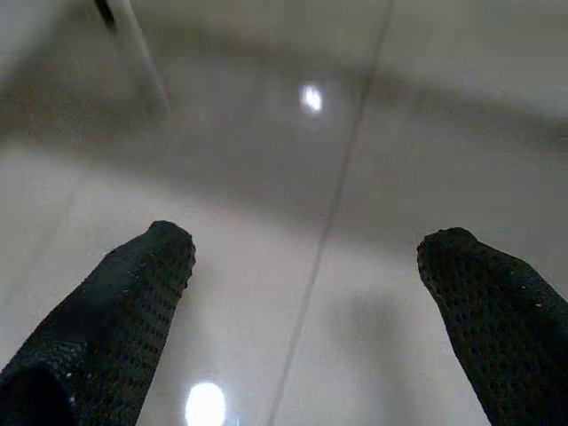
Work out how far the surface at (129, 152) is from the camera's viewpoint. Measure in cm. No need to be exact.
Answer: Around 81 cm.
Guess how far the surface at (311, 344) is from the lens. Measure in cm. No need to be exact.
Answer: I'd estimate 64 cm.
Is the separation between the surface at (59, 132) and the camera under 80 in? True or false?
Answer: True.
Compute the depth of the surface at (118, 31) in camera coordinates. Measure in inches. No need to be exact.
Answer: Somewhere near 37 in.
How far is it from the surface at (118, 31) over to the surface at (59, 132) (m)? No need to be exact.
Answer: The distance is about 0.32 m.
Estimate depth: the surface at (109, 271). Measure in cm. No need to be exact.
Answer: It's 7 cm away.
